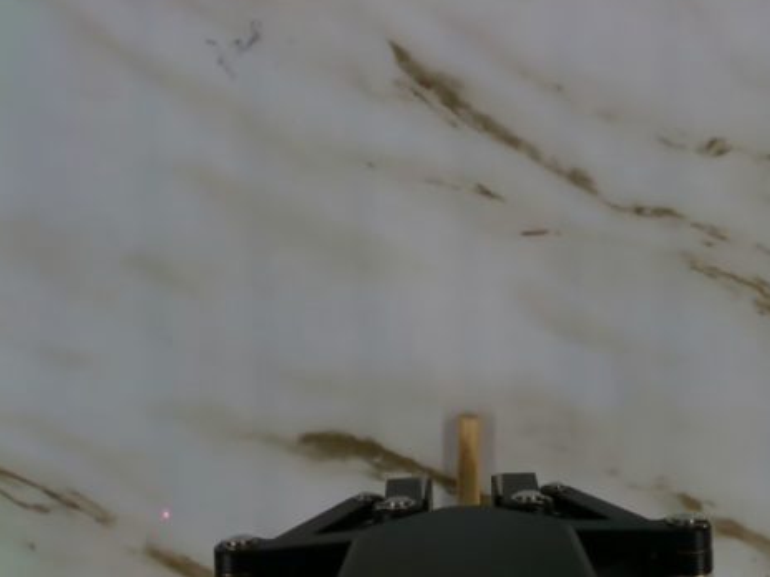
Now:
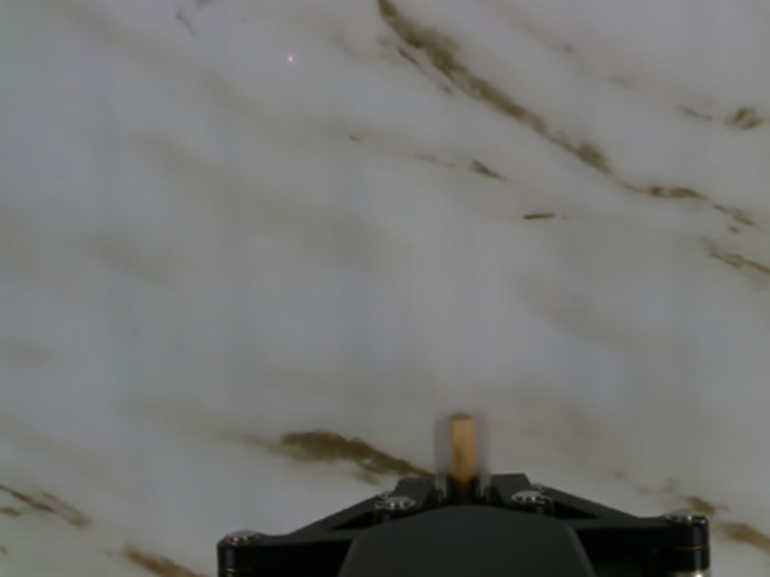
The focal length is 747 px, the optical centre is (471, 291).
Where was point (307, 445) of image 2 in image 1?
[322, 444]
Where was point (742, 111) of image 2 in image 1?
[713, 141]
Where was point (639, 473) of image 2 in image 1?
[631, 472]
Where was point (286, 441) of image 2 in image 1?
[302, 441]
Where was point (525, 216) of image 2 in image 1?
[522, 232]
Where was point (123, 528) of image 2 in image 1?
[147, 526]
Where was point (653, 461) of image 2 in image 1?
[643, 461]
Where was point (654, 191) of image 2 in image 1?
[637, 210]
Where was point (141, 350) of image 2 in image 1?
[173, 355]
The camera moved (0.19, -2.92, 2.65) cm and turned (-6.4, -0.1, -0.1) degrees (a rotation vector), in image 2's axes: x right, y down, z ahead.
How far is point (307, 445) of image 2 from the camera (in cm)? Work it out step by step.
Same point in image 1: (322, 444)
Lens distortion: small
Corrected for the turn = (322, 444) rotated by (6.4, 0.1, 0.1) degrees = (326, 358)
Parallax in y = 358 - 445 = -87 px
Pixels from centre = 358 - 291 = 67 px
Depth = (focal length * move down - pixels from centre * move ahead) / parallax = (747 * (-2.92) - 67 * 2.65) / (-87) = (-2181.24 - 177.55) / (-87) = -2358.79 / (-87) = 27.1 cm
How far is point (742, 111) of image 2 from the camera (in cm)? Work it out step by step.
Same point in image 1: (713, 141)
Lens distortion: small
Corrected for the turn = (713, 141) rotated by (6.4, 0.1, 0.1) degrees = (722, 52)
Parallax in y = 52 - 111 = -59 px
Pixels from centre = 52 - 291 = -239 px
Depth = (focal length * move down - pixels from centre * move ahead) / parallax = (747 * (-2.92) - (-239) * 2.65) / (-59) = (-2181.24 - (-633.35)) / (-59) = -1547.89 / (-59) = 26.2 cm
